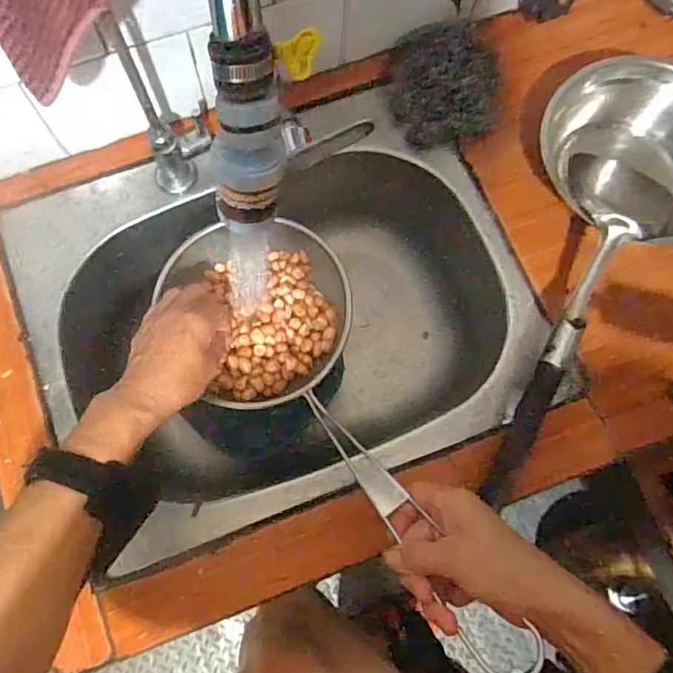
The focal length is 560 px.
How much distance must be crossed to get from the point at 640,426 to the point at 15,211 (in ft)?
2.061

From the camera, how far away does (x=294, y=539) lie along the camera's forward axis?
0.470m

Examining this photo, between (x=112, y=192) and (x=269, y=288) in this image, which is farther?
(x=112, y=192)

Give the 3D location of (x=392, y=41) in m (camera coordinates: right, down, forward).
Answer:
(0.057, -0.311, 0.589)

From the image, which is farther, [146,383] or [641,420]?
[641,420]

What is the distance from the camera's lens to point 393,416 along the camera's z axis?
68.5cm

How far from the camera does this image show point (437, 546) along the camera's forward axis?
1.202ft

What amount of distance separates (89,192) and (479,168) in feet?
1.370

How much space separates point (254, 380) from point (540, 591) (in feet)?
0.848

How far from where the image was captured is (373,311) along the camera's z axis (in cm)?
71.3

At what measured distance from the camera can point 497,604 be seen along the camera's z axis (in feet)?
1.139

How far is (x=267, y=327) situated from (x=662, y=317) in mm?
398

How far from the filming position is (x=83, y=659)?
0.438m

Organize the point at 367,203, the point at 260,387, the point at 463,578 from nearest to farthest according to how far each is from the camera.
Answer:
the point at 463,578 < the point at 260,387 < the point at 367,203

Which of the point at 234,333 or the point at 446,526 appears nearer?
the point at 446,526

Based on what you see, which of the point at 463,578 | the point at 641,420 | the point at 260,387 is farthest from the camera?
the point at 641,420

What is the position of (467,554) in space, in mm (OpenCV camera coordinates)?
(81, 137, 358)

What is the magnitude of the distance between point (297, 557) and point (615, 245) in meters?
0.381

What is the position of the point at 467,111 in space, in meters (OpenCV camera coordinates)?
(0.130, -0.226, 0.568)

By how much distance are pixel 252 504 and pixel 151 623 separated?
0.409 feet

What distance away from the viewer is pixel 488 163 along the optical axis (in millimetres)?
618

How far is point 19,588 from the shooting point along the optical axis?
28.5 cm

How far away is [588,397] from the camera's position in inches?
20.31
